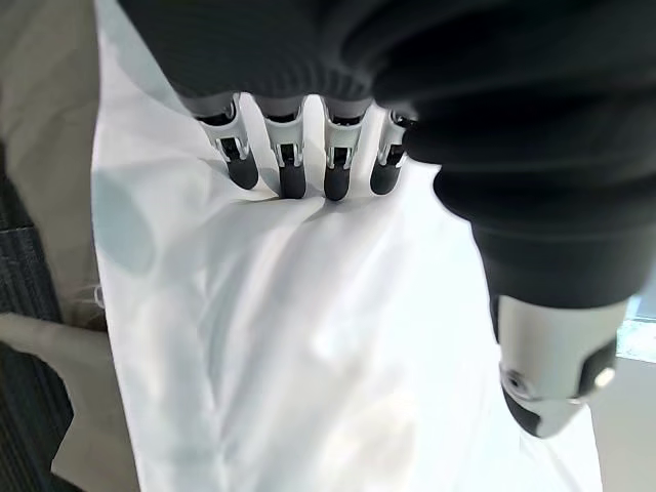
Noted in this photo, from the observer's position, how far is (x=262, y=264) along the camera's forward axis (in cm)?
17.5

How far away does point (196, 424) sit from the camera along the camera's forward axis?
0.599ft

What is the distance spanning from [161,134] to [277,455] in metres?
0.187

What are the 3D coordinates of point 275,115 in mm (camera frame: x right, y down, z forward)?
(-24, -59, 126)

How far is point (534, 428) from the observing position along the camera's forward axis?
0.088 metres

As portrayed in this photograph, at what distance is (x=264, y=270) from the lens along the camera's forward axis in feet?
0.575

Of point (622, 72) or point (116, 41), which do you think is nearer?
point (622, 72)

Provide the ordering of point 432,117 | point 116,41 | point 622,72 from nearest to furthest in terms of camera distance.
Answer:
1. point 622,72
2. point 432,117
3. point 116,41

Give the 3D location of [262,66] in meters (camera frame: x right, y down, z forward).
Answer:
(-0.015, -0.040, 0.066)

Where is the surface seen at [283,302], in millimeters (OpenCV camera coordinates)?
(-29, 21, 178)

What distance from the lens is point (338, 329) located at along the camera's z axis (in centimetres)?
18.5

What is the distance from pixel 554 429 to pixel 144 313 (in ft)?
0.593

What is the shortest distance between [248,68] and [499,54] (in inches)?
1.89

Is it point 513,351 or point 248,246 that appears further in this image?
point 248,246

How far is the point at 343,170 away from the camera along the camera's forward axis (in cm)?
16.0

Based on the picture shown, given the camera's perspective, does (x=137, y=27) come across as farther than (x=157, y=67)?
No

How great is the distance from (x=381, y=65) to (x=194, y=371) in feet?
0.583

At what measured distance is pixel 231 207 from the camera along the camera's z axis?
0.574 ft

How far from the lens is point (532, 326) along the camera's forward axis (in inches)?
2.74

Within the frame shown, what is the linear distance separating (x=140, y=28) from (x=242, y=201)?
0.117 meters

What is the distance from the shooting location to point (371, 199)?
0.610ft

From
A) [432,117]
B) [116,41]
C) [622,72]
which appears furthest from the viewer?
[116,41]

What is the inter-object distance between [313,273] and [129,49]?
144mm
